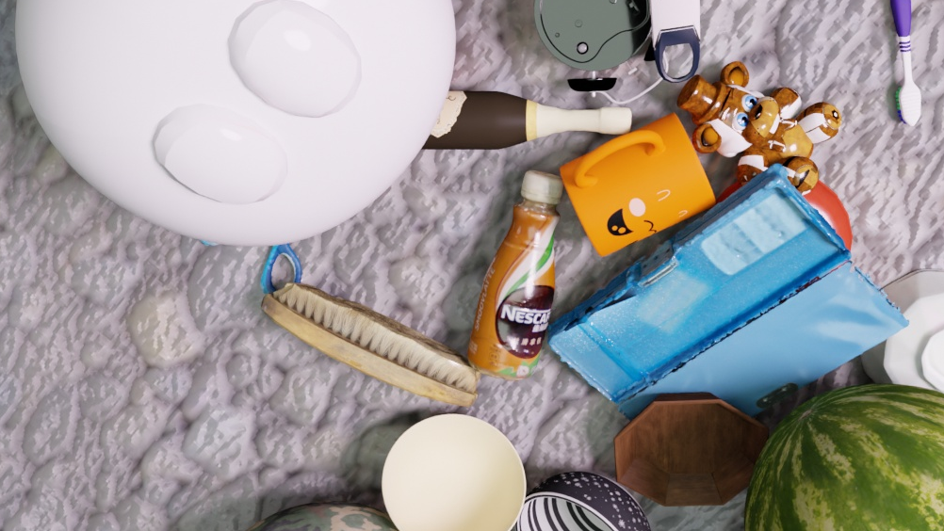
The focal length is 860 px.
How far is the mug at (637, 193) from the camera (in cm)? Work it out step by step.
Opposite edges: (576, 212), (698, 156)
Real size across the view ≈ 10.1 cm
Apparent size = √((698 − 576)² + (212 − 156)²) = 134 px
Distance from the camera = focal length × real size / apparent size = 860 × 10.1 / 134 = 64.8 cm
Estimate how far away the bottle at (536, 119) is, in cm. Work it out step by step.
Opposite edges: (438, 119), (632, 119)
Real size across the view ≈ 15.1 cm
Apparent size = 632 − 438 = 194 px
Distance from the camera = focal length × real size / apparent size = 860 × 15.1 / 194 = 66.9 cm
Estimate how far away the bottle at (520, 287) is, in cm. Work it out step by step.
Opposite edges: (548, 173), (498, 377)
Real size across the view ≈ 17.0 cm
Apparent size = √((548 − 498)² + (377 − 173)²) = 210 px
Distance from the camera = focal length × real size / apparent size = 860 × 17.0 / 210 = 69.6 cm
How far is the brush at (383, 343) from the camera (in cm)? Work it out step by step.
Opposite edges: (263, 296), (477, 395)
Real size across the view ≈ 19.6 cm
Apparent size = √((477 − 263)² + (395 − 296)²) = 236 px
Distance from the camera = focal length × real size / apparent size = 860 × 19.6 / 236 = 71.4 cm
